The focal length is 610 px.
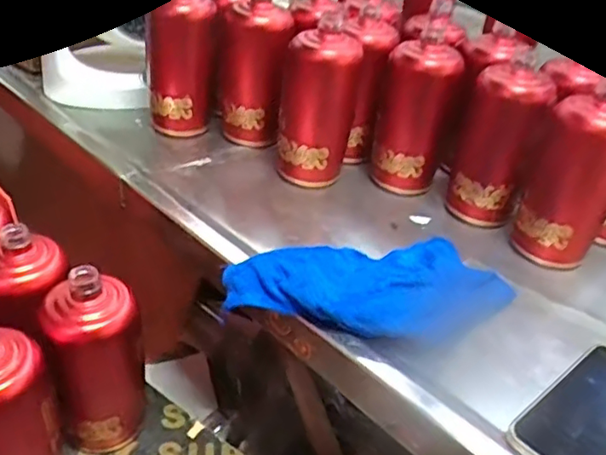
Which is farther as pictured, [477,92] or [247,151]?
[247,151]

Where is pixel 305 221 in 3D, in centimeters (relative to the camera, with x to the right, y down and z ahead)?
(0.3, -0.6, 65.5)

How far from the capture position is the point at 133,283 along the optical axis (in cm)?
105.0

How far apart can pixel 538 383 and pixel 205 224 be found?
1.107 feet

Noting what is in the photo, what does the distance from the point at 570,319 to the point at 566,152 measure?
6.05 inches

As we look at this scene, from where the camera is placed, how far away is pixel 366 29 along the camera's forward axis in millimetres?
692

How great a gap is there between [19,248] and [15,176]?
31.26 inches

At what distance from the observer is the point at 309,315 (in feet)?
1.617

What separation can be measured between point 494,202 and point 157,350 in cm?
64.7

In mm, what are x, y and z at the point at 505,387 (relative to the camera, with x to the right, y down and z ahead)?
(172, 135, 516)

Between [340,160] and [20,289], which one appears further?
[340,160]

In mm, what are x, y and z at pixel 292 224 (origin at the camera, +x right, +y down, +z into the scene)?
(-11, -3, 646)

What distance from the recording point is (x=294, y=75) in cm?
65.1

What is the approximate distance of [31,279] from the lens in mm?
546

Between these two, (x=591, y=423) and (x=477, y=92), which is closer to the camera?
(x=591, y=423)

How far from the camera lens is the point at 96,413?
0.549 metres

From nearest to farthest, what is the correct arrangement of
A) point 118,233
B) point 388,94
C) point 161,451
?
1. point 161,451
2. point 388,94
3. point 118,233

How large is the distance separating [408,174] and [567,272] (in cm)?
19.8

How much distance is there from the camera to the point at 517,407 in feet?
1.661

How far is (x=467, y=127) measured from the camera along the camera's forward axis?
657 millimetres

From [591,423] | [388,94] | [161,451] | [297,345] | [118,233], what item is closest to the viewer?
[591,423]

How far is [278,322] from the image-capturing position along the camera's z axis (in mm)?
531

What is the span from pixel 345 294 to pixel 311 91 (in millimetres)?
256
